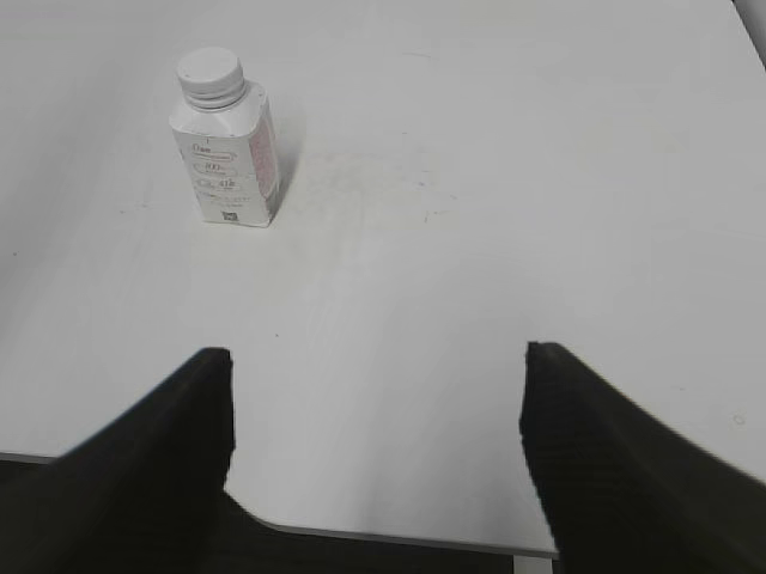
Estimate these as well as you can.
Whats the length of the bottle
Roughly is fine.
Around 13 centimeters

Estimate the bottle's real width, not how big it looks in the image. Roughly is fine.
Around 6 centimeters

